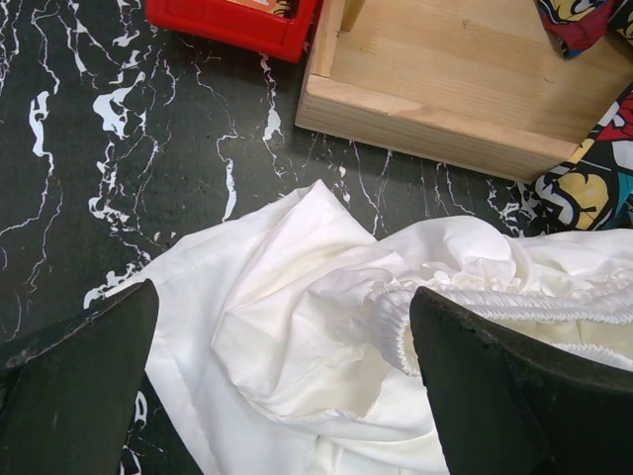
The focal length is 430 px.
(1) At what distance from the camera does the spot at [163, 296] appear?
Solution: 29 centimeters
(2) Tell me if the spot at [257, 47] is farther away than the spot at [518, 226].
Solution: No
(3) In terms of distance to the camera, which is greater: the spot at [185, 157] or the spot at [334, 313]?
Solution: The spot at [185, 157]
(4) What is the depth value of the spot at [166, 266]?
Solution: 30 centimeters
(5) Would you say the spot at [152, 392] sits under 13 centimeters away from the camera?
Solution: No
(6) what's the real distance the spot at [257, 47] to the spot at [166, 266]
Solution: 18 centimeters
